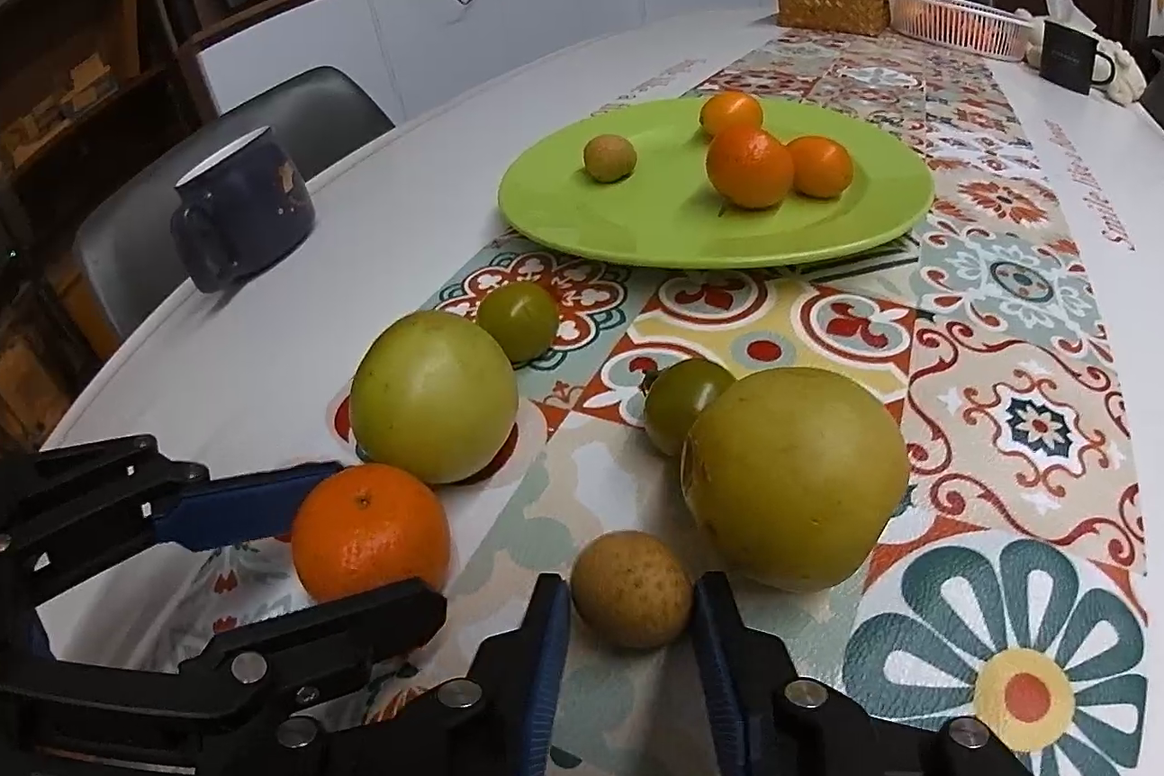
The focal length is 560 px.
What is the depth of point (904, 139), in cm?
30.0
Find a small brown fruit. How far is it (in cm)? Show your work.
Location: (632, 586)
Endpoints: (593, 540), (670, 643)
Size in the image = √((670 - 593)² + (643 - 540)²) = 129 px
Real size ≈ 2.7 cm
Depth = focal length · real size / size in the image = 560 · 2.7 / 129 = 11.7 cm
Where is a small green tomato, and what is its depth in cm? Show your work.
Location: (686, 397)
Endpoints: (649, 437), (703, 358)
Size in the image = √((703 - 649)² + (437 - 358)²) = 96 px
Real size ≈ 2.5 cm
Depth = focal length · real size / size in the image = 560 · 2.5 / 96 = 14.6 cm
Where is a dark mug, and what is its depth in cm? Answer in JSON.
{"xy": [249, 208], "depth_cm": 26.4}
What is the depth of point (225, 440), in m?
0.193
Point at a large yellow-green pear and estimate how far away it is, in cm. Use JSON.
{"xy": [794, 478], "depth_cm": 9.7}
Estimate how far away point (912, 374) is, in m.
0.166
